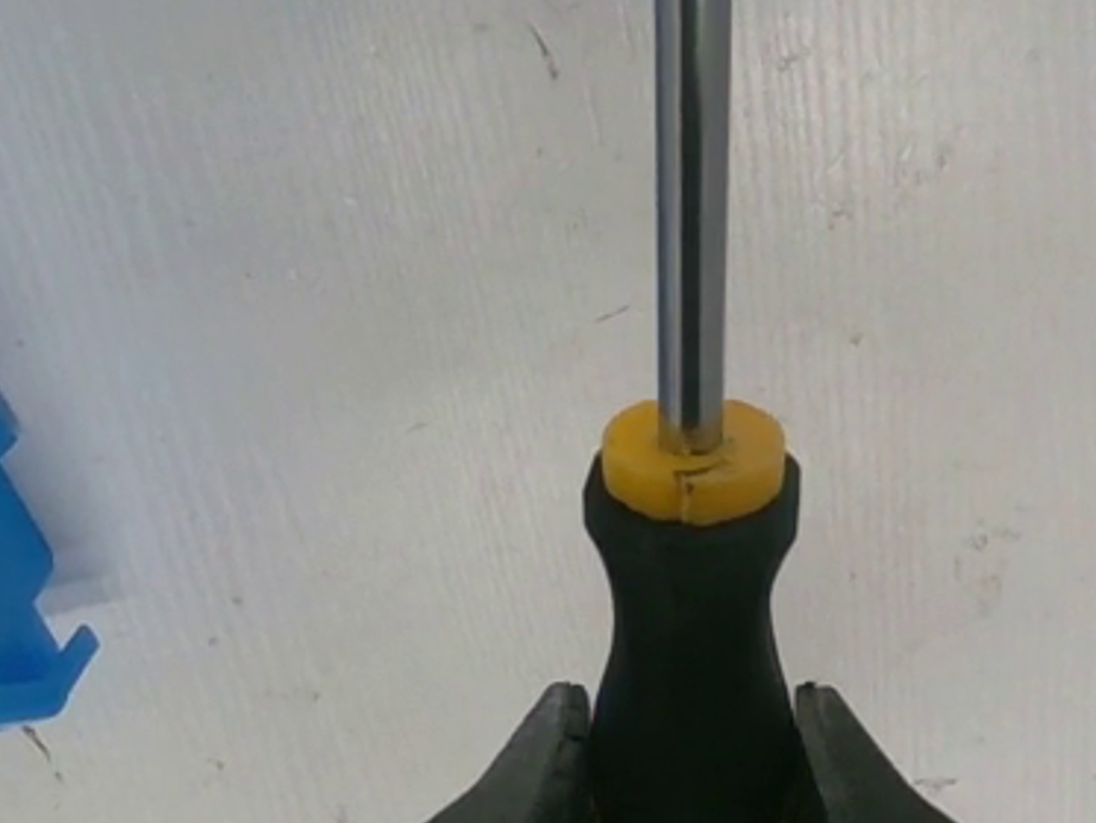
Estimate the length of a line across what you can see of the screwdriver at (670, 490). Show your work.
Physical span ≈ 2.2 cm
Edge pixels: (586, 491), (797, 490)
Span in the image = √((797 - 586)² + (491 - 490)²) = 211 px
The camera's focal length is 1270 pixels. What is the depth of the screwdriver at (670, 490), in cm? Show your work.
Distance = focal length × physical span / span in the image = 1270 × 2.2 / 211 = 13.2 cm
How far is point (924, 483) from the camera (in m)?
0.378
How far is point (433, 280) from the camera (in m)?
0.338
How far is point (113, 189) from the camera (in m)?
0.321
